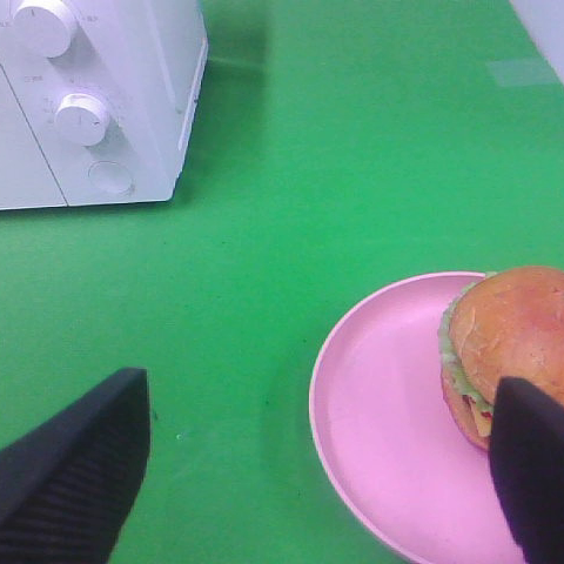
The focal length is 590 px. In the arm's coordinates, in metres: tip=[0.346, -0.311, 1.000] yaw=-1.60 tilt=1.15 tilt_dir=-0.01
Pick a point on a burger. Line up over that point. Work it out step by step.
Burger: pixel (543, 354)
Going straight down, the gripper lands: below the image
Error right in the image ≈ 0.112 m
Error up in the image ≈ 0.118 m
Image right, in the arm's axes = (cos(yaw), sin(yaw)) = (cos(-1.60), sin(-1.60)) = (-0.029, -1.000)
Image up, in the arm's axes = (-sin(yaw), cos(yaw)) = (1.000, -0.029)
Move = error right × image right + error up × image up = 0.112 × (-0.029, -1.000) + 0.118 × (1.000, -0.029) = (0.115, -0.115) m
Goal = tip + move = (0.346, -0.311) + (0.115, -0.115) = (0.461, -0.426) m
Distance to move = √(0.115² + (-0.115)²) = 0.163 m
Lined up before the move (within 0.02 m)? 0.163 ≥ 0.02, so no
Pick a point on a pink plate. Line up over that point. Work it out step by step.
Pink plate: pixel (384, 436)
Going straight down, the gripper lands: below the image
Error right in the image ≈ 0.033 m
Error up in the image ≈ 0.125 m
Image right, in the arm's axes = (cos(yaw), sin(yaw)) = (cos(-1.60), sin(-1.60)) = (-0.029, -1.000)
Image up, in the arm's axes = (-sin(yaw), cos(yaw)) = (1.000, -0.029)
Move = error right × image right + error up × image up = 0.033 × (-0.029, -1.000) + 0.125 × (1.000, -0.029) = (0.124, -0.037) m
Goal = tip + move = (0.346, -0.311) + (0.124, -0.037) = (0.470, -0.348) m
Distance to move = √(0.124² + (-0.037)²) = 0.129 m
Lined up before the move (within 0.02 m)? 0.129 ≥ 0.02, so no
